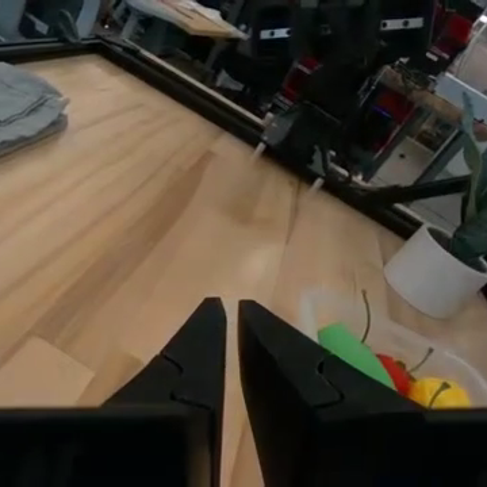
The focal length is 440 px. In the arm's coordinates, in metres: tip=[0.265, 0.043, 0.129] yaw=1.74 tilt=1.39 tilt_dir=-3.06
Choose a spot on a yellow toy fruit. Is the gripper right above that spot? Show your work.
Yellow toy fruit: at (436, 392)
Spot straight below the gripper: below the image
Error right in the image ≈ 0.222 m
Error up in the image ≈ 0.124 m
Image right, in the arm's axes = (cos(yaw), sin(yaw)) = (cos(1.74), sin(1.74)) = (-0.168, 0.986)
Image up, in the arm's axes = (-sin(yaw), cos(yaw)) = (-0.986, -0.168)
Move = error right · image right + error up · image up = 0.222 · (-0.168, 0.986) + 0.124 · (-0.986, -0.168) = (-0.160, 0.198) m
Goal = tip + move = (0.265, 0.043) + (-0.160, 0.198) = (0.105, 0.241) m
Length of the move = √((-0.160)² + 0.198²) = 0.255 m
Lined up (within 0.02 m)? 0.255 ≥ 0.02, so no
